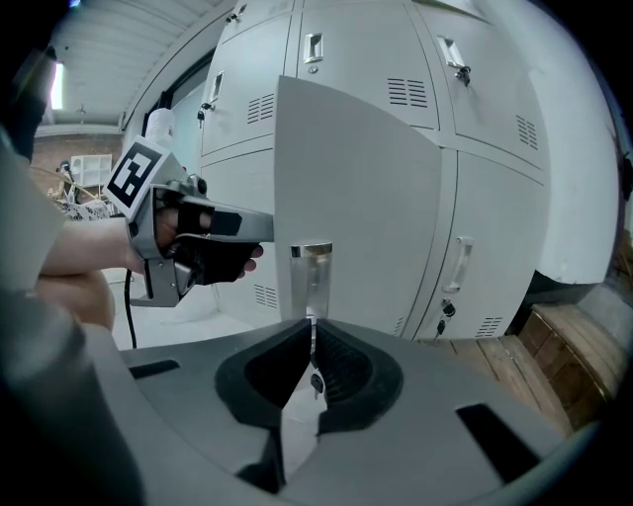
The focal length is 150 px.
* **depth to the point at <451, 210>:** 198 millimeters.
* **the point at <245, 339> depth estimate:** 71 millimeters.
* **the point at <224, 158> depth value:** 299 millimeters.
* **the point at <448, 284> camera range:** 228 millimeters.
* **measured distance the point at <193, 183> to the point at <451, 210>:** 375 millimeters.
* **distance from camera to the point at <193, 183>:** 131 millimeters.
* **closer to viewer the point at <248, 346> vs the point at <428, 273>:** The point at <248, 346>.
